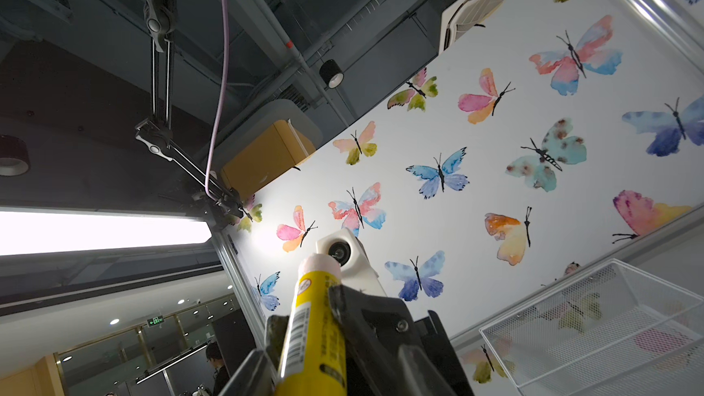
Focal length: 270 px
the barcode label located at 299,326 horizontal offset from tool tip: 1.2 cm left.
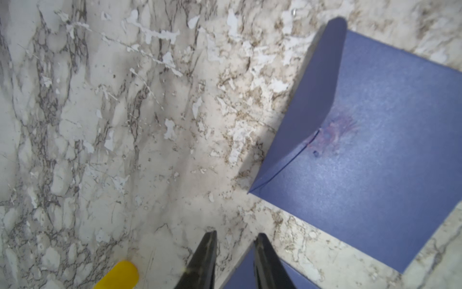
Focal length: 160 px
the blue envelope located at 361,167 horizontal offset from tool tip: 7.9 cm right.
